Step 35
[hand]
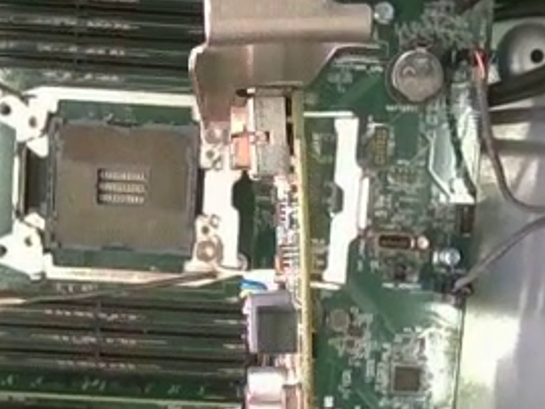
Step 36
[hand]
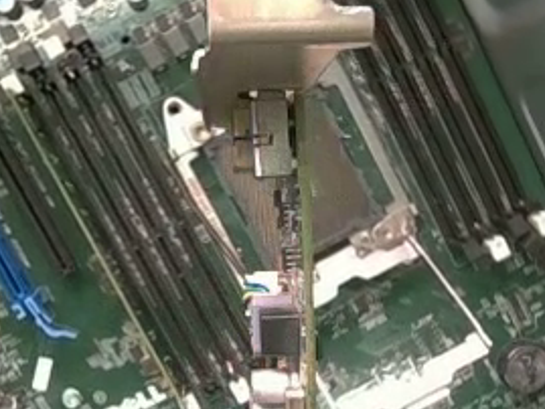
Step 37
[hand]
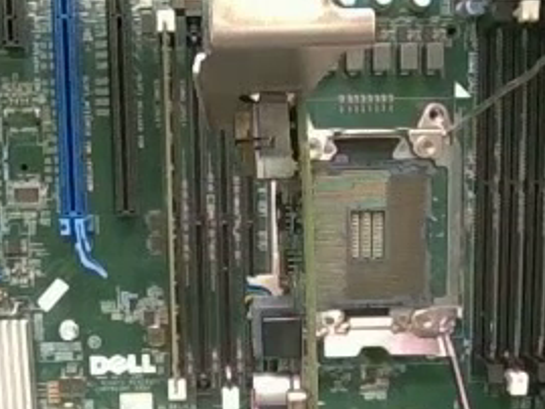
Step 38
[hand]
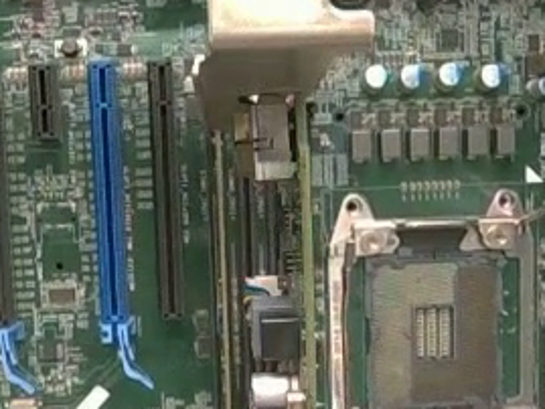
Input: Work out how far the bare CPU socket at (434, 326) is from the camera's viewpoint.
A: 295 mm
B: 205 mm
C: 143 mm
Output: A
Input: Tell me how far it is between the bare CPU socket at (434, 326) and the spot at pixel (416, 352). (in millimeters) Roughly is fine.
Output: 12 mm
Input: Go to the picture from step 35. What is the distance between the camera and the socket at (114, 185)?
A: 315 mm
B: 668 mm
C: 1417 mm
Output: A
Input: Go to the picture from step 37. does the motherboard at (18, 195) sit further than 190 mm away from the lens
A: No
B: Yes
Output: B
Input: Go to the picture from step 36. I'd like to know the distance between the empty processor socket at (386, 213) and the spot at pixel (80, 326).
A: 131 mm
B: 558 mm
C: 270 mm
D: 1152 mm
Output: A
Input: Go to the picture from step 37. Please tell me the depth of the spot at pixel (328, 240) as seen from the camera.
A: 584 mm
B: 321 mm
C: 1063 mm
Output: B
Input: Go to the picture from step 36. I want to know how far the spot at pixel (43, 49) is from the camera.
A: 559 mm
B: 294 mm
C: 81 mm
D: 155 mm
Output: B
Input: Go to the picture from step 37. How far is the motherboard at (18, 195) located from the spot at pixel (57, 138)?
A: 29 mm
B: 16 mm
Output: A
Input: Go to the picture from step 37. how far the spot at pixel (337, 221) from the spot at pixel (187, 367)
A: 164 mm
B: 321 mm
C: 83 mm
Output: C
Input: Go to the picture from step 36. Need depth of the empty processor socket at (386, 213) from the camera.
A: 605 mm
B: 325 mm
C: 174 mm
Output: B
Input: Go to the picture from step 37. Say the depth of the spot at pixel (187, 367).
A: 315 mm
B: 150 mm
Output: A
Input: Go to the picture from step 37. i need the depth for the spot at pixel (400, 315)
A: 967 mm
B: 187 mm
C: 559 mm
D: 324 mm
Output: D
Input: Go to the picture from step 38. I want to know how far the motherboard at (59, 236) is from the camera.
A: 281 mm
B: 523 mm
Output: A
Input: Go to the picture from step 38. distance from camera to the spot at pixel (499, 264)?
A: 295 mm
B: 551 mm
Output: A
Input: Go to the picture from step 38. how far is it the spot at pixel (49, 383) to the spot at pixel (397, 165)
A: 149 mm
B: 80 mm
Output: A
